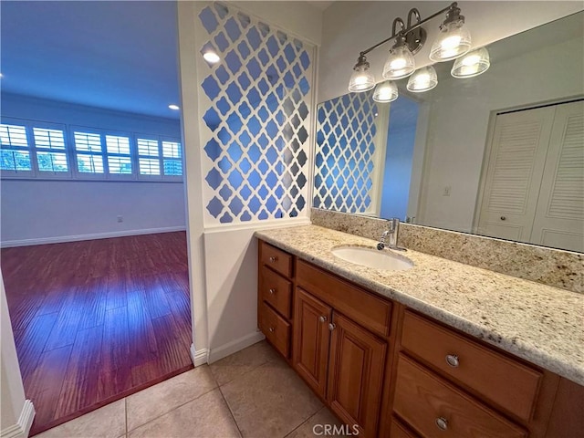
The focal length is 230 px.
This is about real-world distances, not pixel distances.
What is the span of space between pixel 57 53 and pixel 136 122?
7.89ft

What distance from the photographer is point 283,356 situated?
59.4 inches

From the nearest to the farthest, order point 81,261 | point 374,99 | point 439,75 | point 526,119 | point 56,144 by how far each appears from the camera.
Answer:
point 526,119, point 439,75, point 374,99, point 81,261, point 56,144

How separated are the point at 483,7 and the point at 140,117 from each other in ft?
17.7

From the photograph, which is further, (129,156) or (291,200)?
(129,156)

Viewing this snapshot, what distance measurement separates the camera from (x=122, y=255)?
11.7 feet

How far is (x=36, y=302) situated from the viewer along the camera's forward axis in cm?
219

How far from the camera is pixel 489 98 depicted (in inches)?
39.5

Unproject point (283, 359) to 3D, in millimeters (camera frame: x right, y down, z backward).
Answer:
(-61, 991, -1611)

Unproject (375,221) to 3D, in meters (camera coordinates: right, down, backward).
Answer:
(0.52, 0.01, -1.44)

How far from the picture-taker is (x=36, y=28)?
1.91 meters

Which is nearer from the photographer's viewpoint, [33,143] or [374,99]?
[374,99]

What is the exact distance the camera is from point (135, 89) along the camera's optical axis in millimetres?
3232

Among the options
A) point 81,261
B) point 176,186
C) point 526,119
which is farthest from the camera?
point 176,186

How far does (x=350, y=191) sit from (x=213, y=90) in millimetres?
2167

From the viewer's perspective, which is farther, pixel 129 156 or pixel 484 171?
pixel 129 156

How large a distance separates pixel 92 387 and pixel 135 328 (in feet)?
1.77

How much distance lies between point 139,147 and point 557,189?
18.9ft

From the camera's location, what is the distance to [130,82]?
300cm

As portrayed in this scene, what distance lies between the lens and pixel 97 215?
4410 mm

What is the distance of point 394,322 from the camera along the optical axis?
0.81 m

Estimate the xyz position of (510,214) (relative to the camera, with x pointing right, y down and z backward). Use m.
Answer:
(0.91, -0.02, -0.95)

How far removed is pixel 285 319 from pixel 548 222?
130 centimetres
